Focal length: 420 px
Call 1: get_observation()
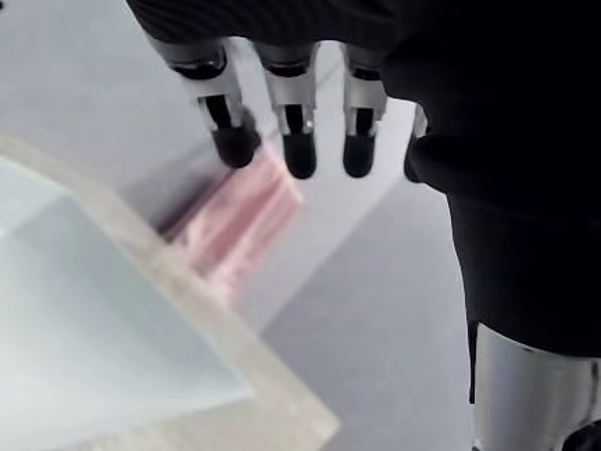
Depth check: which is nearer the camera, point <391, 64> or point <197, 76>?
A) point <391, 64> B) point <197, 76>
A
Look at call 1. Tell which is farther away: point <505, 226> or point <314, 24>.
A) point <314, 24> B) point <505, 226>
A
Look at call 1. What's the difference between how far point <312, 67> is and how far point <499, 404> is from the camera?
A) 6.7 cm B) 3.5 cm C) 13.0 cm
A
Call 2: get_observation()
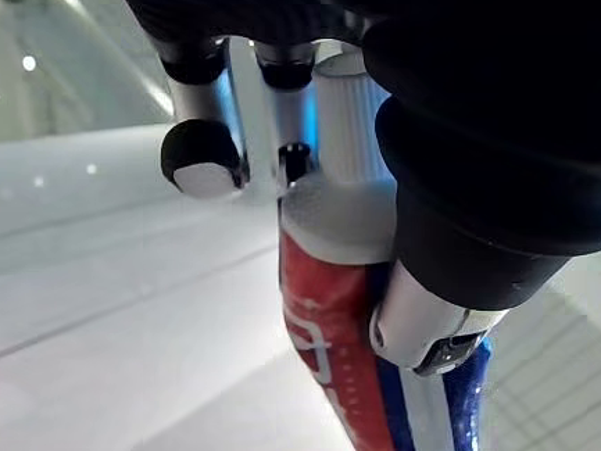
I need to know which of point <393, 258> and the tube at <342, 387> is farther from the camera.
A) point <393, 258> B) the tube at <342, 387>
B
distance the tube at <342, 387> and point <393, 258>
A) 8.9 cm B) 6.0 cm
B
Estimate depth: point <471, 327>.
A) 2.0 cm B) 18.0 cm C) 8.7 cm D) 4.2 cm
C
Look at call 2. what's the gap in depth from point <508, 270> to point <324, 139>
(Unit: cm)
3.3 cm.
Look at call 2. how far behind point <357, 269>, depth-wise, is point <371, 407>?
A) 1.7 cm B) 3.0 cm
B
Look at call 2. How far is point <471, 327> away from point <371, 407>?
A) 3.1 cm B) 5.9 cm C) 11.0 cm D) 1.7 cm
B
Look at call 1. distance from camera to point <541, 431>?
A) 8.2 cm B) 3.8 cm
A
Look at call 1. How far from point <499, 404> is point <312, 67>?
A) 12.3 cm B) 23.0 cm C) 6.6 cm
A
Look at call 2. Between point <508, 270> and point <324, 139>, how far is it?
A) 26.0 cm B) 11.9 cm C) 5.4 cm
C
